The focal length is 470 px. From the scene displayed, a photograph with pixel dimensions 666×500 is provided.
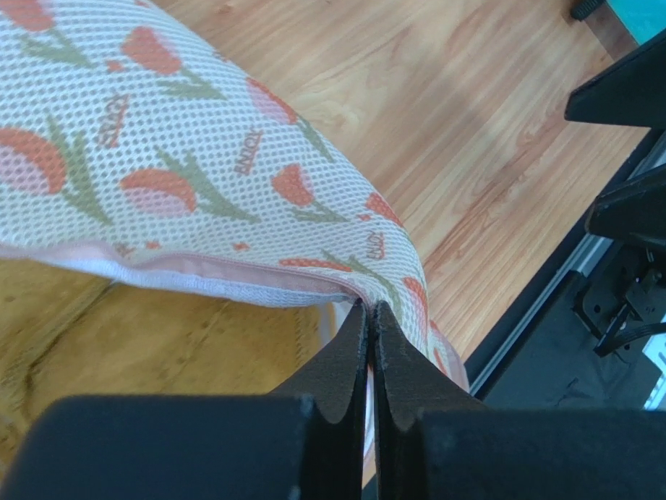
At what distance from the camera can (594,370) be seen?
33.1 cm

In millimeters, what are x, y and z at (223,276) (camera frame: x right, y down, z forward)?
(-38, 9, 170)

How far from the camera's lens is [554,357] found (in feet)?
1.064

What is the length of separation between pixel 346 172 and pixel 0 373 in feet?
0.548

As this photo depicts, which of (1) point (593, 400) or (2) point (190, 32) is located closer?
(2) point (190, 32)

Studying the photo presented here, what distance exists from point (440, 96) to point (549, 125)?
0.095m

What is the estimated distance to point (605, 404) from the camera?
1.079ft

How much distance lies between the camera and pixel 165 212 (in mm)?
195

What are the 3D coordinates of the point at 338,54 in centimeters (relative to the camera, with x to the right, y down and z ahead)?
(0.4, -12.3, 29.6)

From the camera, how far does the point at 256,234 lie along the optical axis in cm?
19.5

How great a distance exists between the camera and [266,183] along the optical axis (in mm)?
205

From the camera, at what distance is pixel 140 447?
0.033 meters

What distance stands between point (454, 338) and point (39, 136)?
247 millimetres

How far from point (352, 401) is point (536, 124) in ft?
1.061

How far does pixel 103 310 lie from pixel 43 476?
0.663ft

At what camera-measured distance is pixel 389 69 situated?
305 mm

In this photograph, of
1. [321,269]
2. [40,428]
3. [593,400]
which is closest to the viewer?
[40,428]

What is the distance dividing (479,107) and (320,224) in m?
0.188

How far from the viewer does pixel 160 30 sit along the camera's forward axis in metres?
0.210

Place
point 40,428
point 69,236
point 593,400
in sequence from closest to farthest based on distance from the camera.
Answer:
point 40,428, point 69,236, point 593,400

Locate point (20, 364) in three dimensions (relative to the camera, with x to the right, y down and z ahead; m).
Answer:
(-0.130, 0.048, 0.206)

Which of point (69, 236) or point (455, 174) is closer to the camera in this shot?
point (69, 236)
